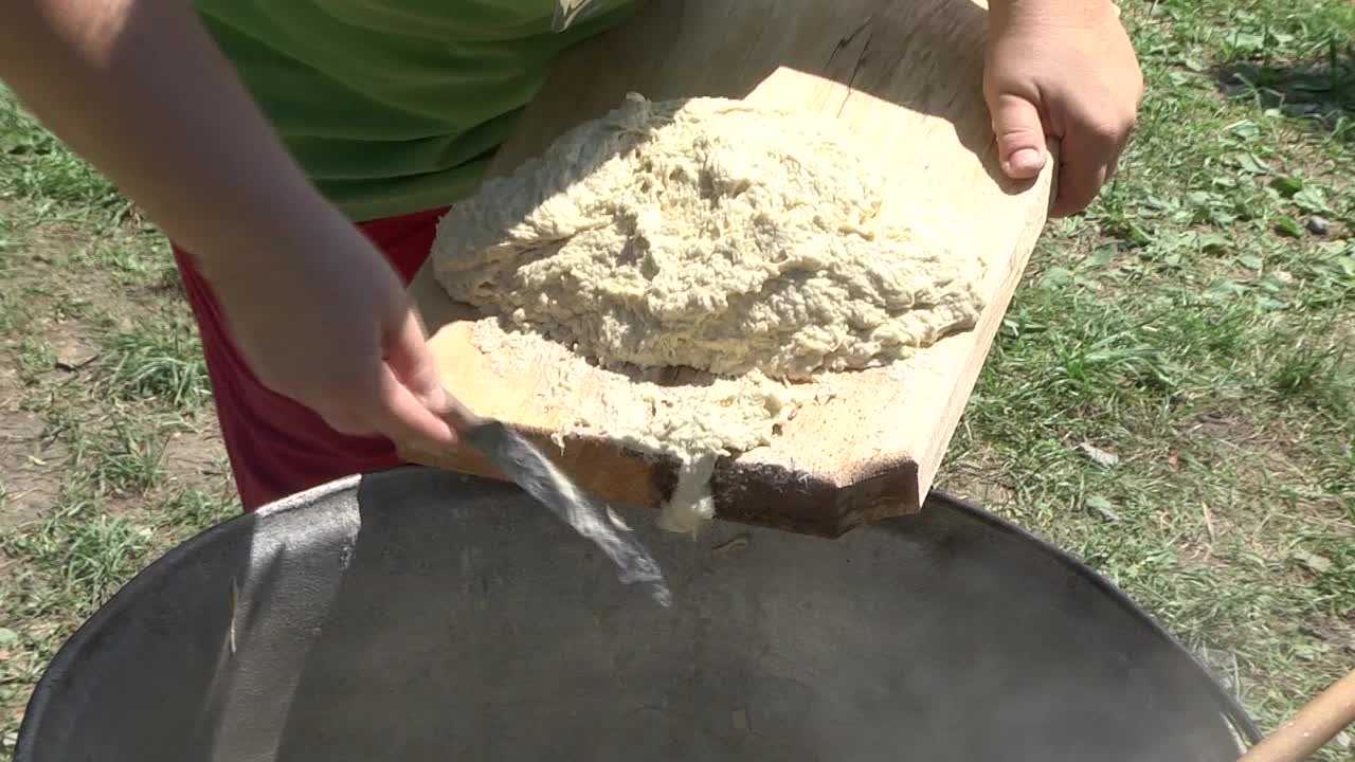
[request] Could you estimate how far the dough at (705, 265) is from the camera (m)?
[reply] It's about 1.100 m away.
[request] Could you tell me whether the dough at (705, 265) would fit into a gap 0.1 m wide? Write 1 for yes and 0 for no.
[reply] 0
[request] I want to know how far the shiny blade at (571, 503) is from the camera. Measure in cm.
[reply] I'd say 109.1 cm.
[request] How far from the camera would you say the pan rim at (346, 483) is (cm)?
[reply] About 116.4 cm from the camera.
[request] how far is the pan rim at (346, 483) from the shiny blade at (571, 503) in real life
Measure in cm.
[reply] Around 15.2 cm, point to point.
